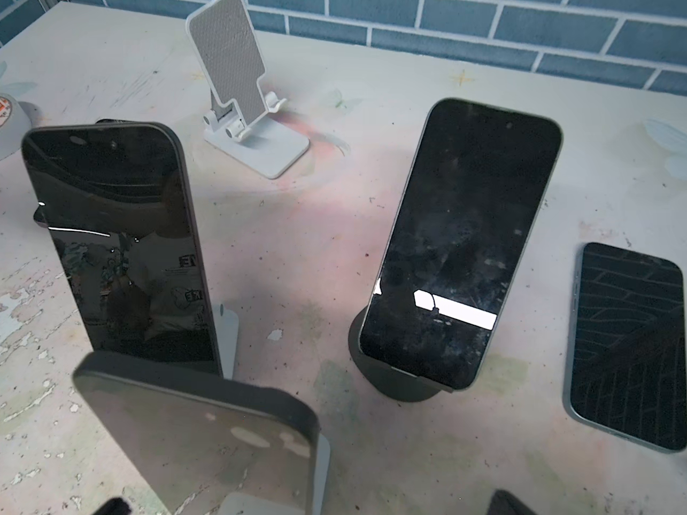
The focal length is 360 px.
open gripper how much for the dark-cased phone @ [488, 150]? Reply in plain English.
The true width of the dark-cased phone @ [488, 150] is 7.0 centimetres.
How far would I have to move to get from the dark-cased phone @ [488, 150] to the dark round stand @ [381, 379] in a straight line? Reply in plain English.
In the real scene, the dark-cased phone @ [488, 150] and the dark round stand @ [381, 379] are separated by 15.7 centimetres, point to point.
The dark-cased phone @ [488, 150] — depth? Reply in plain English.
From the lens, the dark-cased phone @ [488, 150] is about 20.1 centimetres away.
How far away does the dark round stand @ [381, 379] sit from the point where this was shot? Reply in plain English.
Seen from the camera, the dark round stand @ [381, 379] lies at a depth of 27.2 centimetres.
